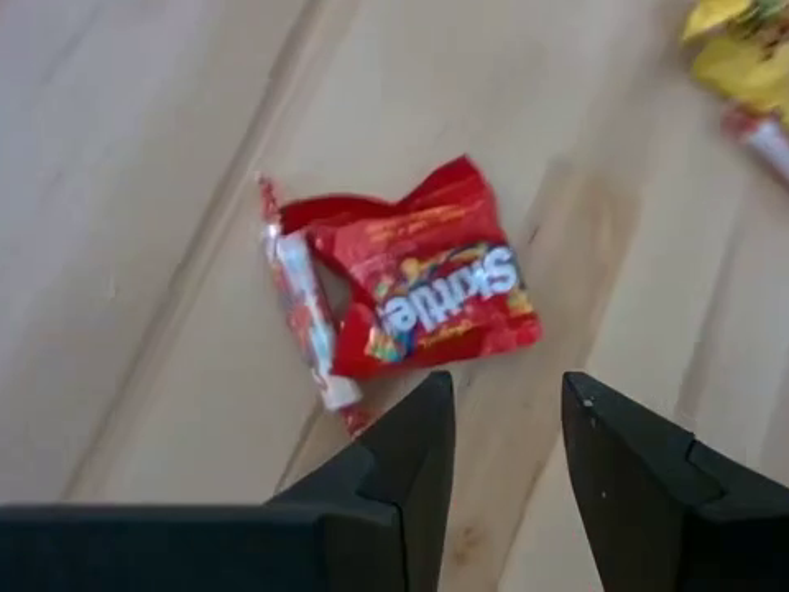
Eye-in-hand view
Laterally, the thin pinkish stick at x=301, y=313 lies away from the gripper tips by 6.0 cm left.
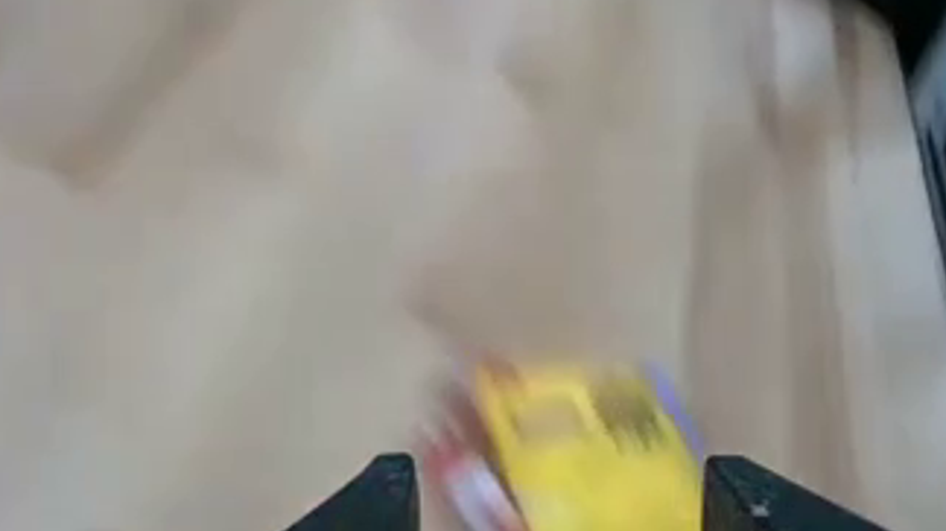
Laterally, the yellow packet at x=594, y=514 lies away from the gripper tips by 1.8 cm right.
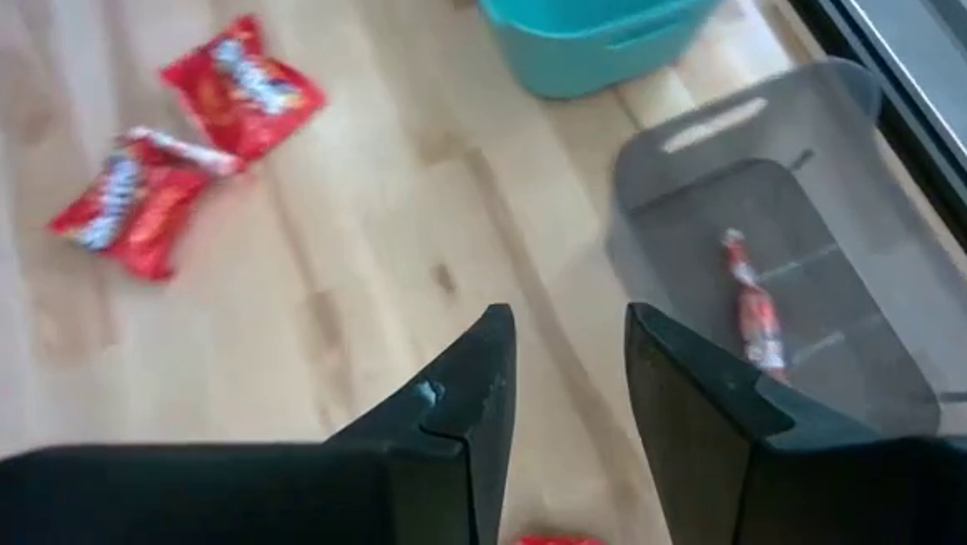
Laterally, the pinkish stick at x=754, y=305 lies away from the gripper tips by 10.6 cm right.
